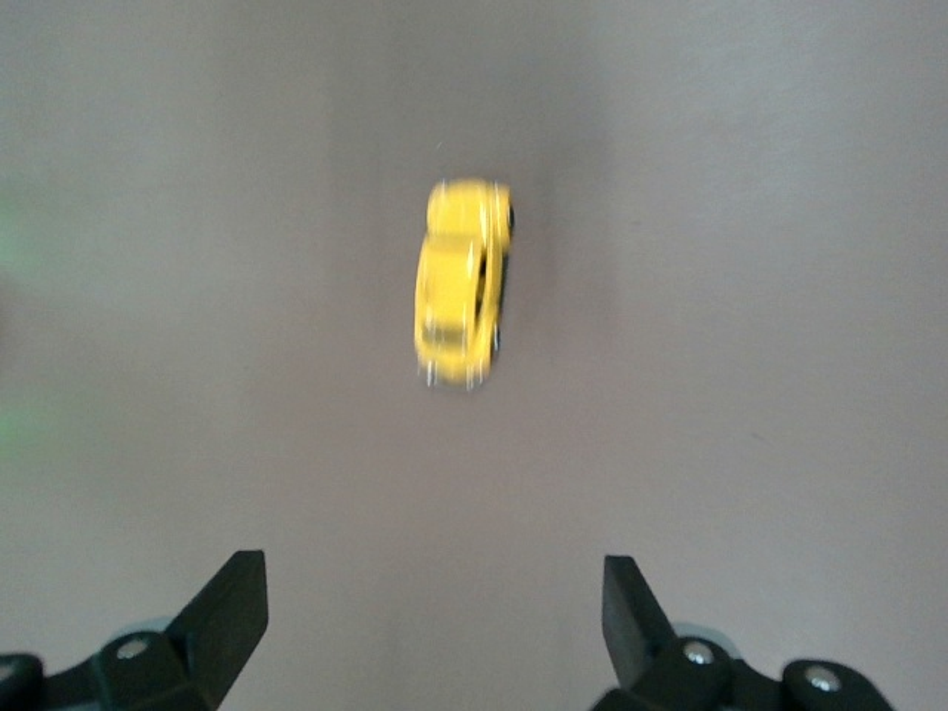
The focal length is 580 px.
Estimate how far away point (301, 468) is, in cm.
37.1
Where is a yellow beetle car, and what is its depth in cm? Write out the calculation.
Position in the image: (462, 262)
Opposite edges: (418, 278), (502, 288)
Apparent span = sqrt((502 - 418)**2 + (288 - 278)**2) = 85 px
True span ~ 4.5 cm
Distance = focal length * true span / apparent span = 580 * 4.5 / 85 = 30.7 cm
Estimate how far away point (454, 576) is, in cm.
34.1
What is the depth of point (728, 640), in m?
0.30
